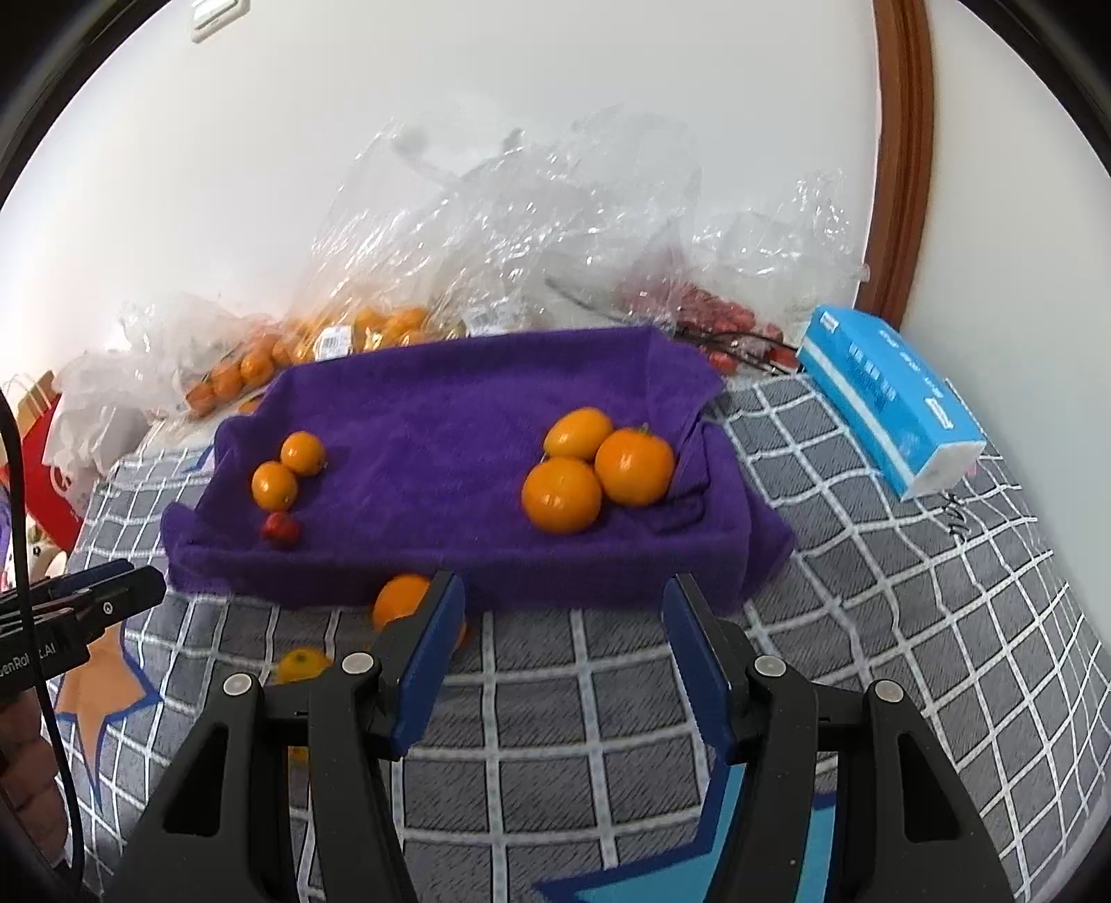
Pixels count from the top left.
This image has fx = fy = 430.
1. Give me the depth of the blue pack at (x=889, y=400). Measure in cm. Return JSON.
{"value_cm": 21.9}
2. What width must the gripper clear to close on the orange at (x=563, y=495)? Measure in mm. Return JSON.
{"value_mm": 40}
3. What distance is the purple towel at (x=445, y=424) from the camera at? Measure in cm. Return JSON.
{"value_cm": 29.9}
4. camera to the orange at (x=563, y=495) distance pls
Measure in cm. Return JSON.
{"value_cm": 21.1}
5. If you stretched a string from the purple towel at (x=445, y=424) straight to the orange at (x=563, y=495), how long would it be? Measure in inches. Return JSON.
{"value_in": 5.2}
